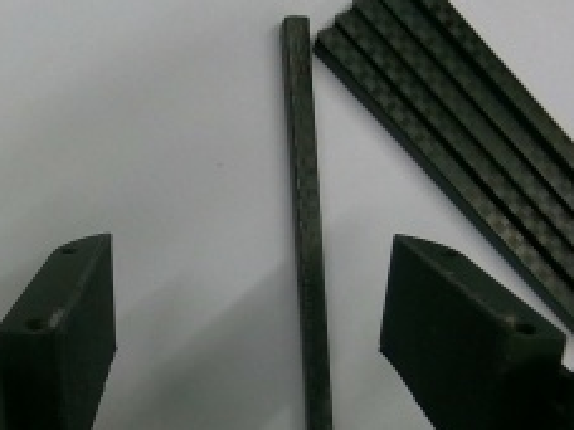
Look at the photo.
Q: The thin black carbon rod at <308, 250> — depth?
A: The thin black carbon rod at <308, 250> sits about 13.0 cm away.
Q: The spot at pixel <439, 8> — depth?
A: The spot at pixel <439, 8> sits about 14.3 cm away.
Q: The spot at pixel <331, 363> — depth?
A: The spot at pixel <331, 363> sits about 12.8 cm away.
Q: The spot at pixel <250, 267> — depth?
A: The spot at pixel <250, 267> sits about 12.8 cm away.
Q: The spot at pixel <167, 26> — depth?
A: The spot at pixel <167, 26> sits about 13.4 cm away.
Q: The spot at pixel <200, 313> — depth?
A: The spot at pixel <200, 313> sits about 12.4 cm away.
